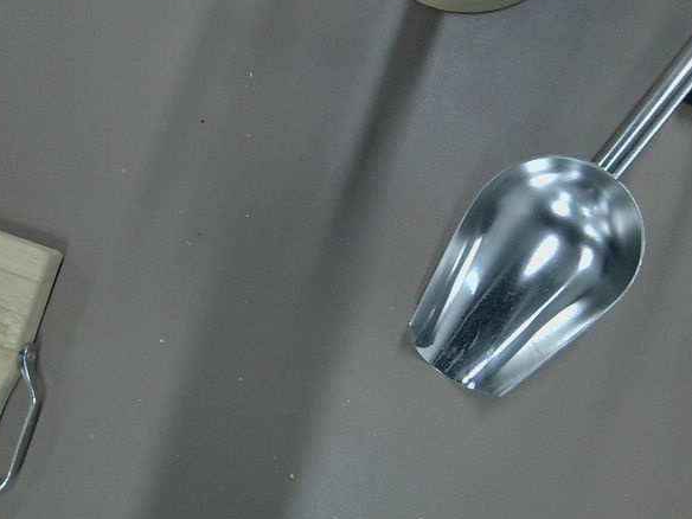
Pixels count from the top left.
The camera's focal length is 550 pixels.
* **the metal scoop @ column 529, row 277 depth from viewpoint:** 310mm.
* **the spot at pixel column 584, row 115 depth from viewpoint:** 339mm.
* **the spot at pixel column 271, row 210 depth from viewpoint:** 344mm.
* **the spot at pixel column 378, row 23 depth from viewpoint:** 348mm.
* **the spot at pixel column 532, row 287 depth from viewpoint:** 310mm.
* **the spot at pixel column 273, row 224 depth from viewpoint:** 344mm.
